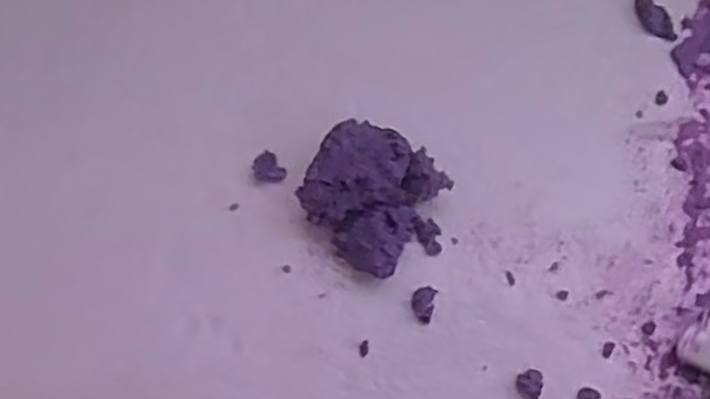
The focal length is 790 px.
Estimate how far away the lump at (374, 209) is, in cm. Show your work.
Edges: (311, 161), (440, 248)
Actual span ≈ 9.9 cm
Apparent span = √((440 - 311)² + (248 - 161)²) = 156 px
Depth = focal length · actual span / apparent span = 790 · 9.9 / 156 = 50.1 cm
